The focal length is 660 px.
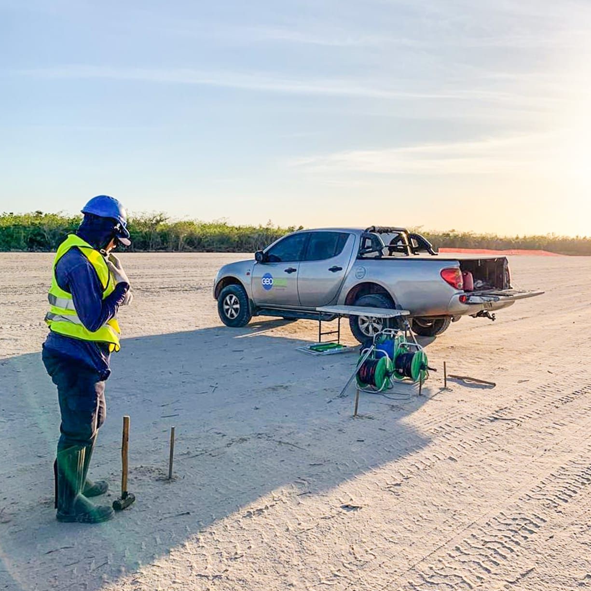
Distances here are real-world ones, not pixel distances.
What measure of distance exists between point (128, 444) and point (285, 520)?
4.28 ft

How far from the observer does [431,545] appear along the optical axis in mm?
3983

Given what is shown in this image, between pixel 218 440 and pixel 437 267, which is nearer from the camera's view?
pixel 218 440

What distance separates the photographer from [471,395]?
761 centimetres

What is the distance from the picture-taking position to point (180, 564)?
3673 millimetres

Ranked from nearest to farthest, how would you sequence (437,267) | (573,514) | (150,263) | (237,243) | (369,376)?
(573,514)
(369,376)
(437,267)
(150,263)
(237,243)

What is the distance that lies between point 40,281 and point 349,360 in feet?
42.9

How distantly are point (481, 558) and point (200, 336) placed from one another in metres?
8.07

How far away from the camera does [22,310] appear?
537 inches

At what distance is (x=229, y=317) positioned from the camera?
12.5 meters

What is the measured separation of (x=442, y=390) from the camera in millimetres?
7863

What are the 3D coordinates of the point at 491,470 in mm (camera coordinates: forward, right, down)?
(5227, 1546, 1375)

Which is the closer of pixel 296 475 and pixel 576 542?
pixel 576 542

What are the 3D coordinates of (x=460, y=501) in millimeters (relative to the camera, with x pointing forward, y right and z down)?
(4619, 1151, 1433)

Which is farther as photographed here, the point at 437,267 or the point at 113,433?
the point at 437,267

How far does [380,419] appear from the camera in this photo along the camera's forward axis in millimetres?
6553

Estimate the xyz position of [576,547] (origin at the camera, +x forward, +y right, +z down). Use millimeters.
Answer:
(4012, 1697, 1522)

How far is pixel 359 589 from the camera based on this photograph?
3481mm

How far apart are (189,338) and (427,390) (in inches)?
183

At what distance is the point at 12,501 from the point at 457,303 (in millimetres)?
7015

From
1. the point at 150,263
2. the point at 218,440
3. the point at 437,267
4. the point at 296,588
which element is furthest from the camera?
the point at 150,263

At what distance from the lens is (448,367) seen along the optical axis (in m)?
9.26

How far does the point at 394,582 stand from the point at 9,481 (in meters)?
2.85
